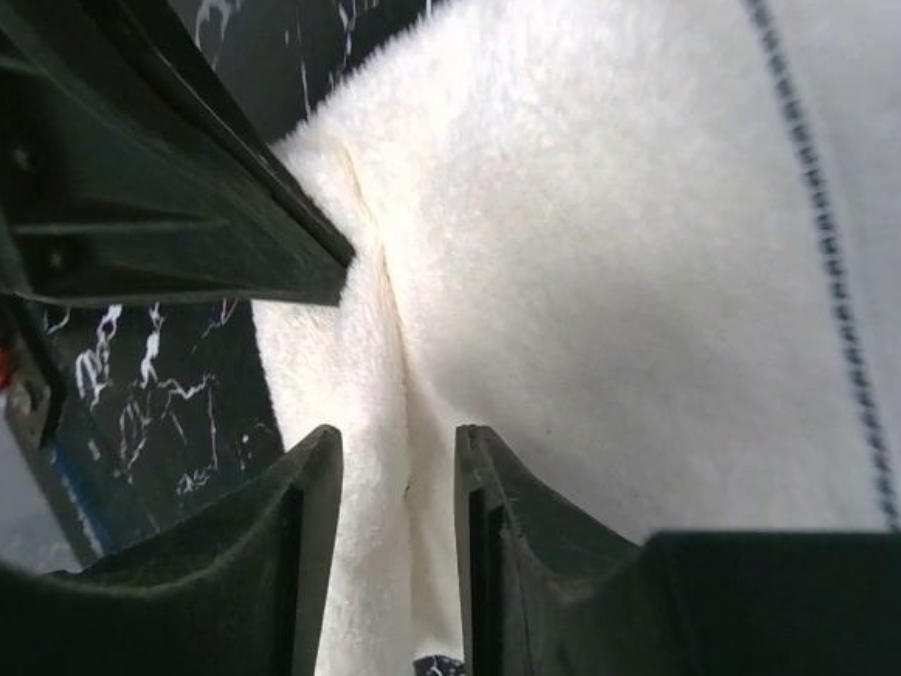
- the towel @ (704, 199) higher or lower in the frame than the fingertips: Higher.
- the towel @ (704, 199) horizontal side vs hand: Right.
